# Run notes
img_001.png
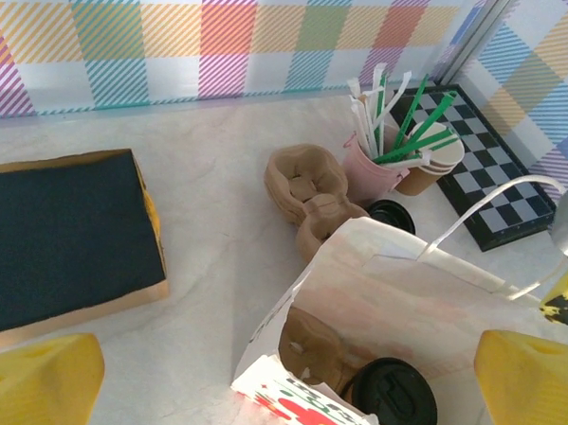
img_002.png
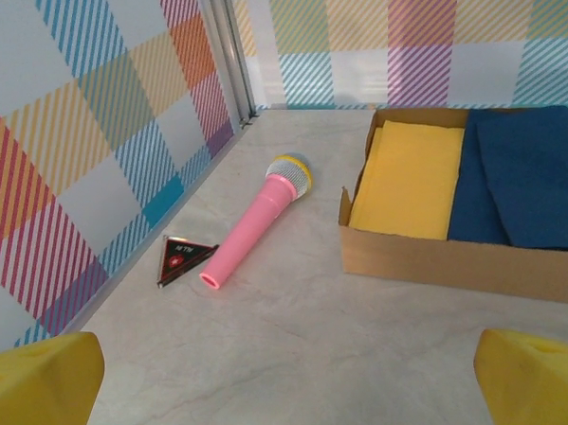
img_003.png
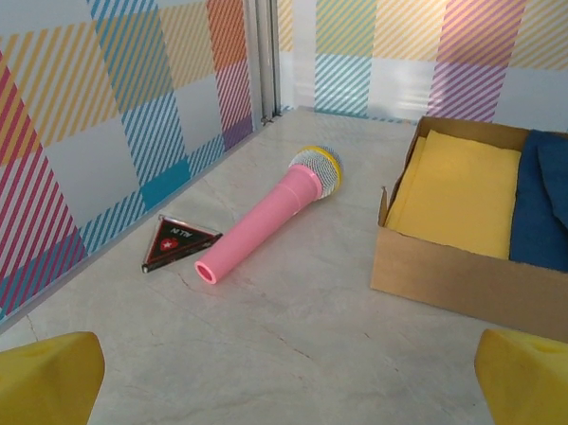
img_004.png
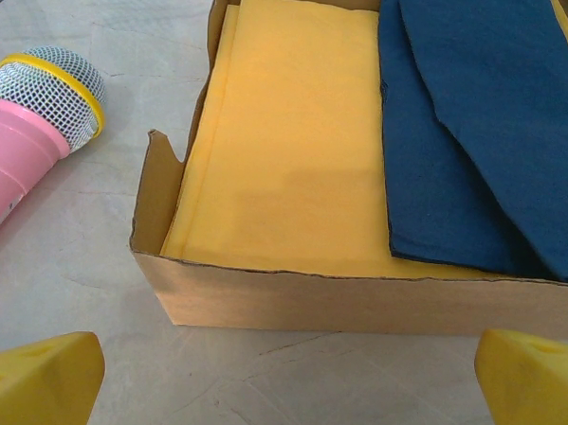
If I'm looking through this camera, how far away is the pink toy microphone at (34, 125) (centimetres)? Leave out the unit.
17
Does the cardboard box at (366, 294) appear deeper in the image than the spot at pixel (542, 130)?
Nope.
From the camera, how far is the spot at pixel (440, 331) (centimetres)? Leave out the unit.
14
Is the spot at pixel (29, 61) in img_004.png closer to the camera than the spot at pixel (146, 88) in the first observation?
Yep.
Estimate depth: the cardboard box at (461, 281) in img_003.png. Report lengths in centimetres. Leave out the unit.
23
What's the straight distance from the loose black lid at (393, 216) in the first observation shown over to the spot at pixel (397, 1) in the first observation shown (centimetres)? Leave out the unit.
41
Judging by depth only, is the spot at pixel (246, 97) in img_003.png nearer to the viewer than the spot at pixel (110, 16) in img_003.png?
Nope.
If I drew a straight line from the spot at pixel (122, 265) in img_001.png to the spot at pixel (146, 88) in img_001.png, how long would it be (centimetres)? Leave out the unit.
34
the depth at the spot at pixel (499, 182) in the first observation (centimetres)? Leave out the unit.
68
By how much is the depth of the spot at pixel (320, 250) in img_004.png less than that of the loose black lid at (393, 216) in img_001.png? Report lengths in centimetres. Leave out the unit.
45
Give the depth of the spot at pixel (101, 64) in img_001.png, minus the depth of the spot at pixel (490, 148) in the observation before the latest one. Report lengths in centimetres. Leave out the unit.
20
